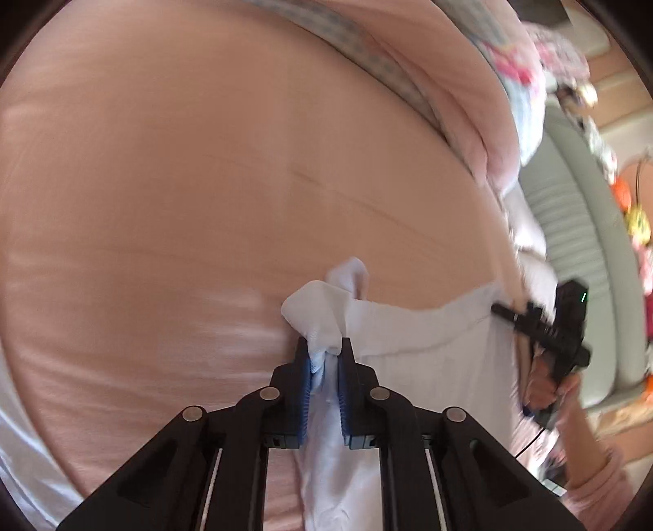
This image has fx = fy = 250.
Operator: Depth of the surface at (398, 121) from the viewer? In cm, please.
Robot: It's about 29.2 cm away.
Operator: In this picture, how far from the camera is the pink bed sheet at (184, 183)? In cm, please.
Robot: 10.4 cm, roughly.
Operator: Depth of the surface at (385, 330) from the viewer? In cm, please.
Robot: That's 14.1 cm.
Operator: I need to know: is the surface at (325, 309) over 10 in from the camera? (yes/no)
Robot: No
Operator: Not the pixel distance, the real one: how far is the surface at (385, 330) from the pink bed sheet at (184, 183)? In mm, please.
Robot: I get 135 mm.
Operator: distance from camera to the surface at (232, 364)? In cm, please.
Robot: It's roughly 9.6 cm from the lens.
